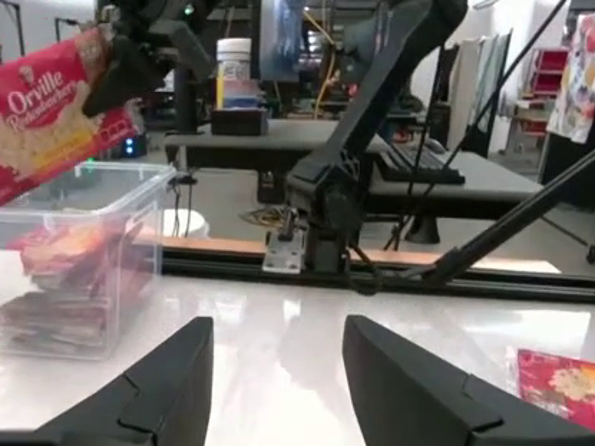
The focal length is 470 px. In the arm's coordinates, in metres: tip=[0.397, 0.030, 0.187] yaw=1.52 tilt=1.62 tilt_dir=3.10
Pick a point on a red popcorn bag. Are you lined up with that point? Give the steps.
Red popcorn bag: pixel (35, 116)
Where the gripper would land if it went straight down: below the picture
Error right in the picture ≈ -0.189 m
Error up in the picture ≈ 0.316 m
Picture right, in the arm's axes = (cos(yaw), sin(yaw)) = (cos(1.52), sin(1.52)) = (0.051, 0.999)
Picture up, in the arm's axes = (-sin(yaw), cos(yaw)) = (-0.999, 0.051)
Move = error right × picture right + error up × picture up = -0.189 × (0.051, 0.999) + 0.316 × (-0.999, 0.051) = (-0.325, -0.173) m
New position = tip + move = (0.397, 0.030) + (-0.325, -0.173) = (0.072, -0.143) m
Distance to move = √((-0.325)² + (-0.173)²) = 0.368 m
Lined up (within 0.02 m)? 0.368 ≥ 0.02, so no
